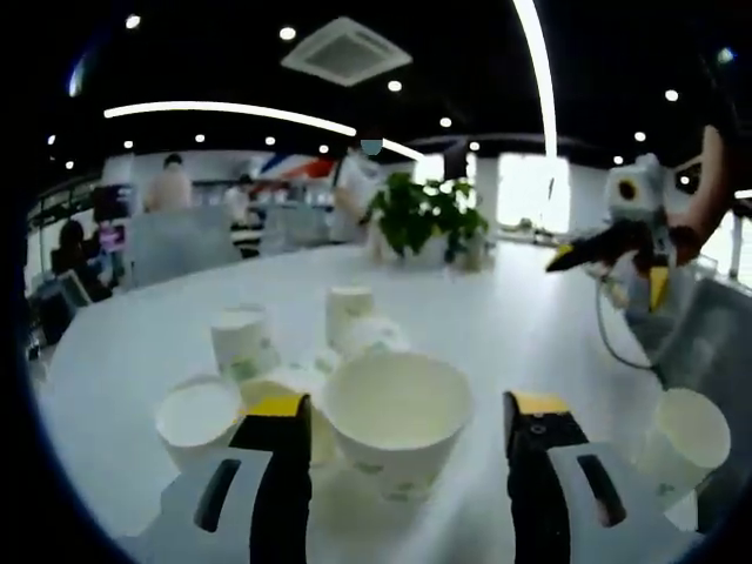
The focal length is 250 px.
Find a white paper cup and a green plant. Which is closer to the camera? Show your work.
White paper cup: at (397, 408), depth: about 10.4 cm
Green plant: at (411, 210), depth: about 68.1 cm
Depths: 10.4 < 68.1
Closer: white paper cup
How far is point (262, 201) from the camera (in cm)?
433.7
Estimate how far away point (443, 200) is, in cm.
68.9
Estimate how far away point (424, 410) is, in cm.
10.4
